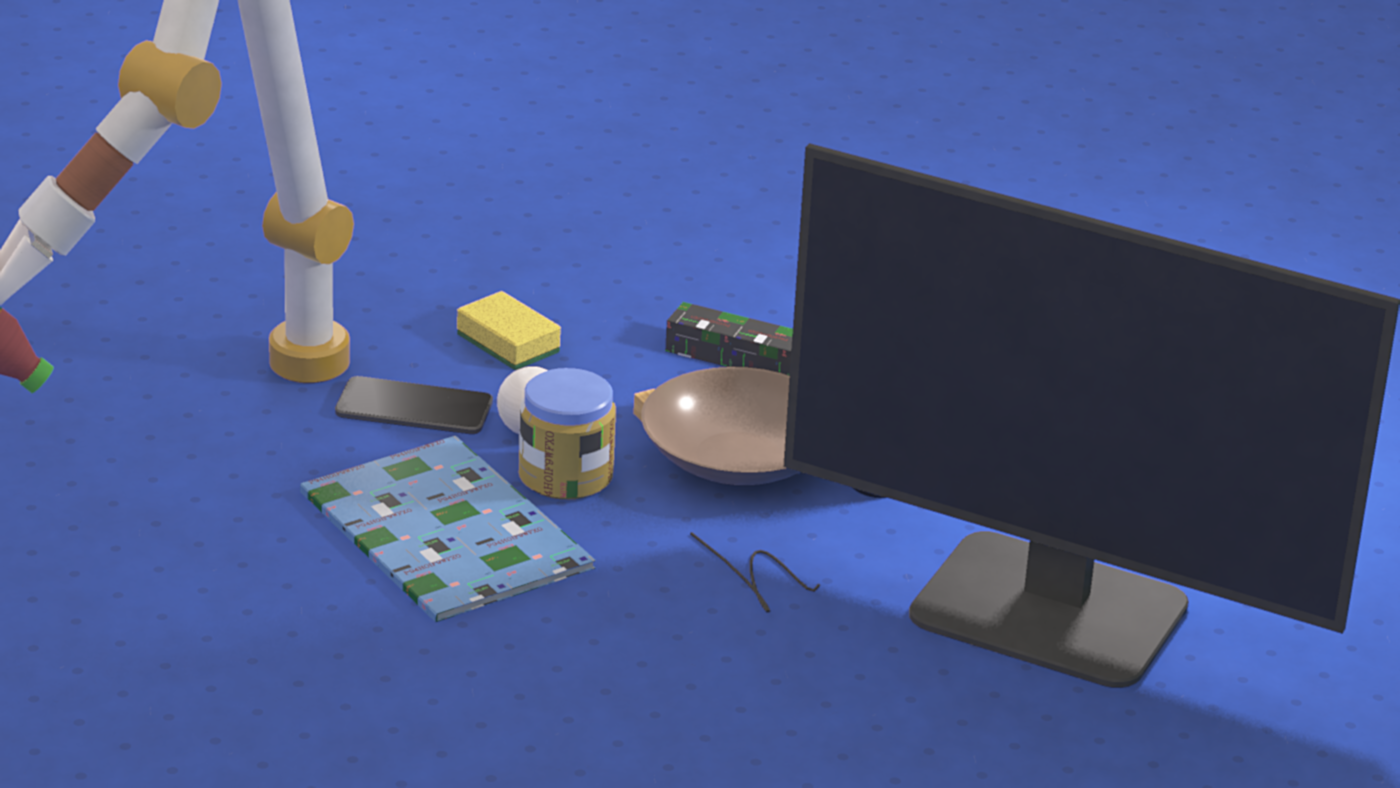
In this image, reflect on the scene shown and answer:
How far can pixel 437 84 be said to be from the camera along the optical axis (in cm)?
415.5

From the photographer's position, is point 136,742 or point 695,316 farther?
point 695,316

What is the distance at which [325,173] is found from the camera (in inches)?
155.92

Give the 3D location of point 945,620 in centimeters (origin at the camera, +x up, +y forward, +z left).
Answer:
(-20.2, 327.1, -21.9)

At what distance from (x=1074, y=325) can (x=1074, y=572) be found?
0.26 m

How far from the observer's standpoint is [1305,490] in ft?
10.25

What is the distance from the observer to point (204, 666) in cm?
317.7

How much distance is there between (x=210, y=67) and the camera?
3135mm

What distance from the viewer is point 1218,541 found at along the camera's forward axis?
3.19 m

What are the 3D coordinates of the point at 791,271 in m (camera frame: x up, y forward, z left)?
(0.128, 3.823, -0.095)

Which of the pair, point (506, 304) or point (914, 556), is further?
point (506, 304)

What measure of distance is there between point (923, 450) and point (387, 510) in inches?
19.74

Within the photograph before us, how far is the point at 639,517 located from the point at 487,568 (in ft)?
0.57

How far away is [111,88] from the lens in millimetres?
4109

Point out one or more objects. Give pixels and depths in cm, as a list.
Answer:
- book (447, 528): 336.2 cm

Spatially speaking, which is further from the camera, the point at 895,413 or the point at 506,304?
the point at 506,304

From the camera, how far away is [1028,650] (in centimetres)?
323.7

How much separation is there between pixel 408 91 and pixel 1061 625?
1.21 m
